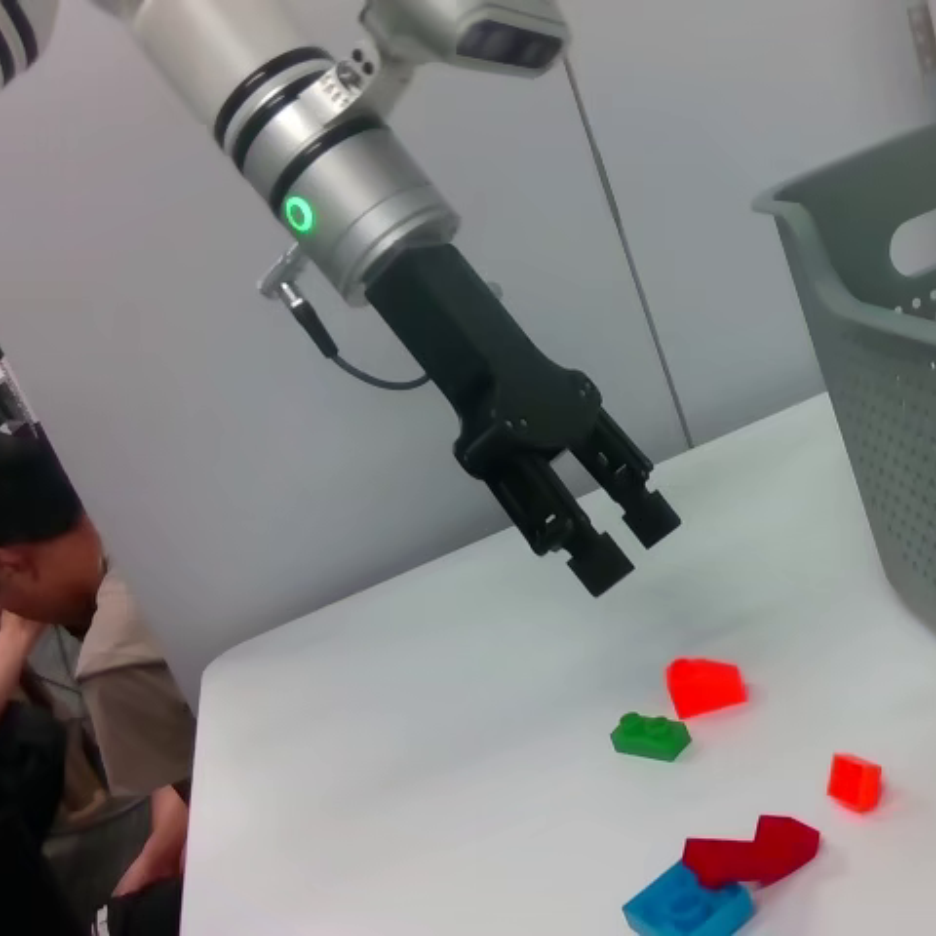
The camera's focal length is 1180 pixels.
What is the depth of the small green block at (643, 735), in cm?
54.2
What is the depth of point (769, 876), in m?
0.415
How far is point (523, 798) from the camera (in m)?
0.517
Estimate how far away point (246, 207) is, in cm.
74.8
